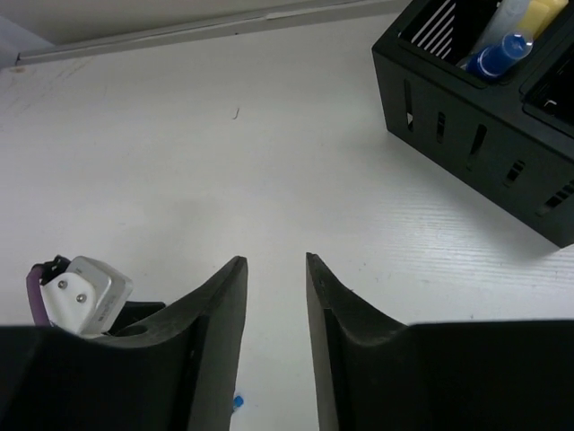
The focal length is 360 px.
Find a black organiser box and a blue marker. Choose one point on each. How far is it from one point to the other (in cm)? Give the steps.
Black organiser box: at (500, 135), depth ≈ 22.0 cm
Blue marker: at (493, 60), depth ≈ 21.2 cm
Difference in the image plane ≈ 4.4 cm
Depth difference = 22.0 - 21.2 = 0.8 cm
Distance = √(difference in the image plane² + depth difference²) = √(4.4² + 0.8²) = 4.5 cm
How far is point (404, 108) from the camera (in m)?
0.291
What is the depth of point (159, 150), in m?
0.471
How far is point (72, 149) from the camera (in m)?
0.533
